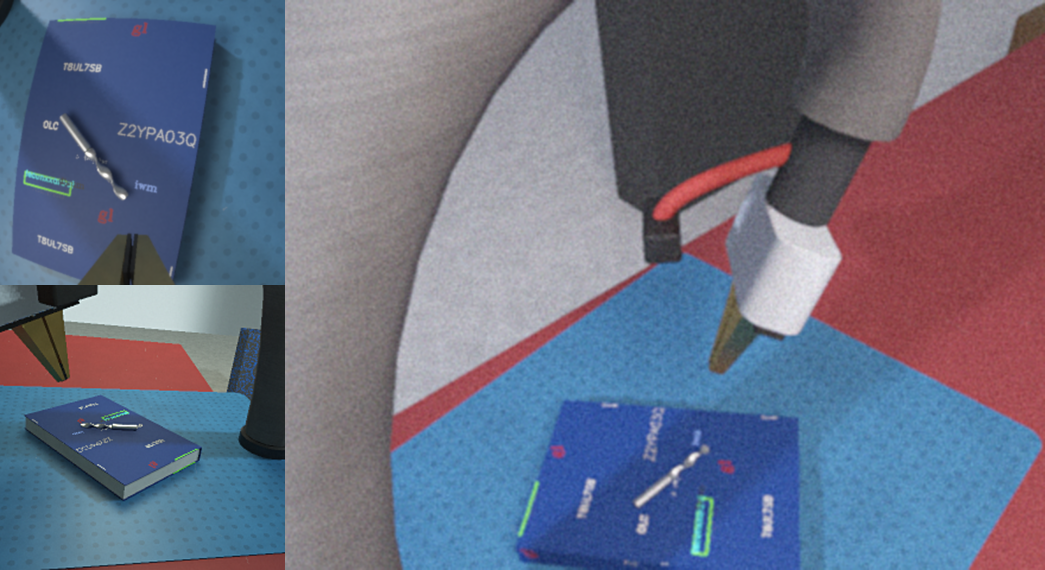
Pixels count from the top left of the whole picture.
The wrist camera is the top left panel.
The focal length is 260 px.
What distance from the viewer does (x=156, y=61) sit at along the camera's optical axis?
0.634ft

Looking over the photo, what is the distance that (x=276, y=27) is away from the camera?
0.195 meters

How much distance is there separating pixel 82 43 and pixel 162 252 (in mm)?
180

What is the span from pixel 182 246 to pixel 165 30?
6.91 inches

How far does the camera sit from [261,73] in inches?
7.73

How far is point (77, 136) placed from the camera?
0.195m

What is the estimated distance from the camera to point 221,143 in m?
0.200

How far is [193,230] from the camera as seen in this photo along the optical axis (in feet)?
0.656

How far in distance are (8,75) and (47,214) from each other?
157mm

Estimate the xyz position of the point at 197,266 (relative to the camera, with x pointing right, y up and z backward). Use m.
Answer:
(0.045, -0.103, -0.197)

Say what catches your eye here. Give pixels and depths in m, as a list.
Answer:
- book (128, 130): 0.194 m

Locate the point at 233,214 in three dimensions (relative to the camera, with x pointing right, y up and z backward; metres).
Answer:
(0.072, -0.057, -0.194)

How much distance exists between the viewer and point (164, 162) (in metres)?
0.186

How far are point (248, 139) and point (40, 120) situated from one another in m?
0.173

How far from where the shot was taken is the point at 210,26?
7.31 inches
